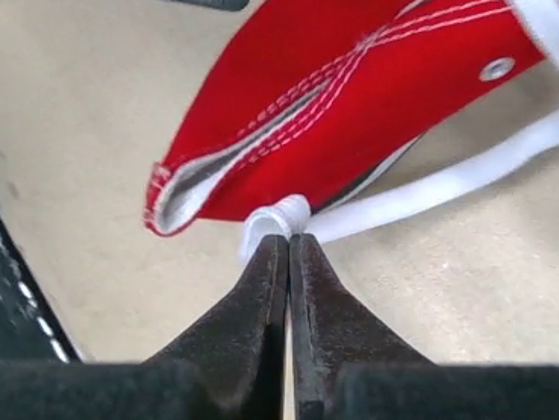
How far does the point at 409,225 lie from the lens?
223 millimetres

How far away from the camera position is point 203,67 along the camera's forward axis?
0.258 metres

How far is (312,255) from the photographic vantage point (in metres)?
0.128

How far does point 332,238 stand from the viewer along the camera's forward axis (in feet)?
0.753

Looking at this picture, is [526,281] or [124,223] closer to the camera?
[526,281]

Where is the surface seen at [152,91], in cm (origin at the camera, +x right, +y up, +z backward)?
(-5.3, 4.9, -27.3)

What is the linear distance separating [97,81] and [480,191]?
0.172 meters

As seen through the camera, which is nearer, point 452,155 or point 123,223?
point 452,155

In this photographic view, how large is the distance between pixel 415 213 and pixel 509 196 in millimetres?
32

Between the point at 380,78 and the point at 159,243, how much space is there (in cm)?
15.2

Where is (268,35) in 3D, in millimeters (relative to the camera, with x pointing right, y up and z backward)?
(-3, 51, -189)

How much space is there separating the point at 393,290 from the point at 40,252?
0.598ft

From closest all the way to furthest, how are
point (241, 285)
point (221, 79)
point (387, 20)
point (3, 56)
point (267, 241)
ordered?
point (241, 285)
point (267, 241)
point (387, 20)
point (221, 79)
point (3, 56)

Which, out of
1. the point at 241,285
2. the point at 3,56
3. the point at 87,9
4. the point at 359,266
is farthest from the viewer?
the point at 3,56

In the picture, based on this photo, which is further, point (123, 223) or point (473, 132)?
point (123, 223)

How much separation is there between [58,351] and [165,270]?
81mm

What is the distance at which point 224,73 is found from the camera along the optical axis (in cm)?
19.2

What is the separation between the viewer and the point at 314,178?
0.182 metres

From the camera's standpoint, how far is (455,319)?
22.0cm

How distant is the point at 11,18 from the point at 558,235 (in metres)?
0.260

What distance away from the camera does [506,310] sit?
21.1cm

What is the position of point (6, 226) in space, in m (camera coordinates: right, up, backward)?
(-0.137, -0.008, -0.334)

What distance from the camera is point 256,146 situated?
0.584 feet
